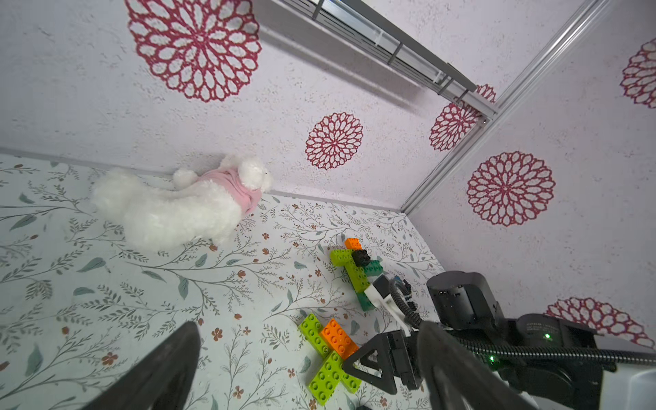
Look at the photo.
Move the end effector until it points at the orange lego brick located at <333, 333> — how far in each direction, sideways and vertical? Use a full sentence.
Before approaching the orange lego brick located at <333, 333>, the arm must first move 0.04 m to the right and 0.29 m down.
how far to the lime green brick located at <311, 328> from the fingertips
Use a full sentence.
From the end effector fingertips to the lime green brick located at <311, 328> it is 0.35 m.
How much more forward travel do the fingers need to be level with the orange lego brick located at <333, 333>? Use a full sentence.
Depth-wise, along the approach, the orange lego brick located at <333, 333> lies in front of the fingers by 0.20 m.
